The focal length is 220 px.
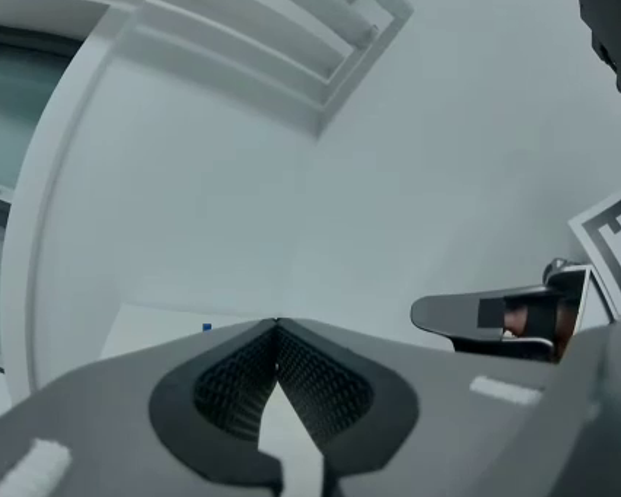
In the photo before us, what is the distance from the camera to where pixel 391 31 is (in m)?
0.67

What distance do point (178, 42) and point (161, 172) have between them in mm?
553

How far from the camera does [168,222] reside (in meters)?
0.62

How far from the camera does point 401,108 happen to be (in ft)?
2.07

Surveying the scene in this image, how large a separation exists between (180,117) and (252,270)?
62.6 cm

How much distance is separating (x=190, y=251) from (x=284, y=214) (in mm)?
398

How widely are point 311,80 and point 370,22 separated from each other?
1.333ft

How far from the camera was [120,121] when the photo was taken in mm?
477

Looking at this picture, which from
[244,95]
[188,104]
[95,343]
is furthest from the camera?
[244,95]

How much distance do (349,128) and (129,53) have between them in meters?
0.91

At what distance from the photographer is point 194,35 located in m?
0.56

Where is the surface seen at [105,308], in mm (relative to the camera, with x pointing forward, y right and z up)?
(516, -626, -213)

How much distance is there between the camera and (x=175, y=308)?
2.156ft

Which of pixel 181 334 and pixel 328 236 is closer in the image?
pixel 181 334

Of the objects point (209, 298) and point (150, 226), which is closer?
point (150, 226)

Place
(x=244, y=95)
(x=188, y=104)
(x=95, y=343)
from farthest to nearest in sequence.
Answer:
(x=244, y=95) → (x=188, y=104) → (x=95, y=343)

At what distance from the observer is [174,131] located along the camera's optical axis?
0.59m

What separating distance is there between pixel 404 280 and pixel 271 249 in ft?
1.66

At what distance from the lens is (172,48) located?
52.5 cm

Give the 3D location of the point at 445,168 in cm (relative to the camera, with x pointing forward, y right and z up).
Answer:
(50.9, 35.4, 19.5)

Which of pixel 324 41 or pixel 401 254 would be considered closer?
pixel 401 254

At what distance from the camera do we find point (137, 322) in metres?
0.51

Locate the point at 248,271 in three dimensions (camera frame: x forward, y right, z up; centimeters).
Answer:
(81.0, -23.1, -9.2)
